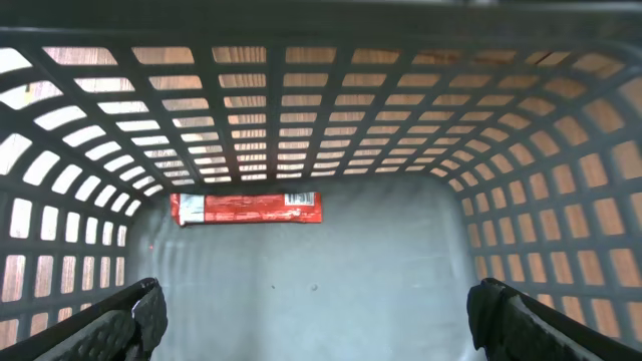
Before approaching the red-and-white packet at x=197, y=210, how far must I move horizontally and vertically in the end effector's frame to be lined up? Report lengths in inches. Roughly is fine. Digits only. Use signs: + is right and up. -5, -4
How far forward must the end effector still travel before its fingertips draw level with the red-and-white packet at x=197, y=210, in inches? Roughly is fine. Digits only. 8
